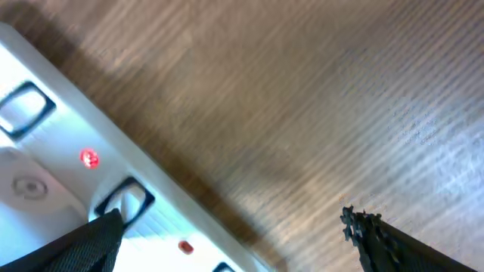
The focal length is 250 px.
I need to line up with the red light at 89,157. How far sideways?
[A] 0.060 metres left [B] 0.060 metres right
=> [A] 0.060 metres left
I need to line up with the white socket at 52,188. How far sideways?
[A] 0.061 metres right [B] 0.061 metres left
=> [B] 0.061 metres left
